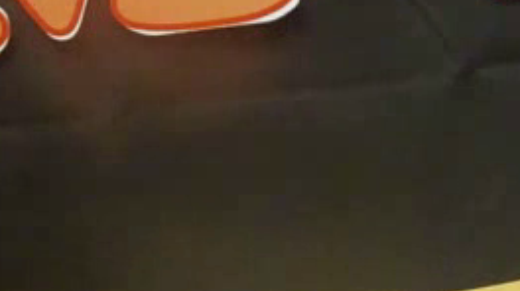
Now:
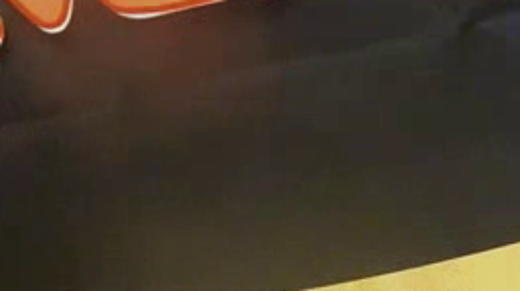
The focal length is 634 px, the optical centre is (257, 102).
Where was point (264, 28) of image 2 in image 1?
[270, 55]
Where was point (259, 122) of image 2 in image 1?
[252, 147]
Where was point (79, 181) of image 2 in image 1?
[66, 190]
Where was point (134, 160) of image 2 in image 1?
[124, 173]
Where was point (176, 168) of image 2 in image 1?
[164, 185]
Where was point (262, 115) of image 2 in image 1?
[257, 140]
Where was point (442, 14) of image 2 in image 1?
[443, 57]
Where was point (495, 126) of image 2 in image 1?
[481, 169]
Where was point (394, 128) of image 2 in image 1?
[384, 164]
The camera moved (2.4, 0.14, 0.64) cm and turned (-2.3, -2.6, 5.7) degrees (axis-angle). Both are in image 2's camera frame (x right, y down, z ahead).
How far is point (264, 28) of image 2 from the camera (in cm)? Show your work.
Match in image 1: (270, 55)
Lens distortion: too large to triangulate
Depth by eye ≈ 53.4 cm
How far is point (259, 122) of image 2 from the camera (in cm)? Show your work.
Match in image 1: (252, 147)
Lens distortion: too large to triangulate
Depth by eye ≈ 57.6 cm
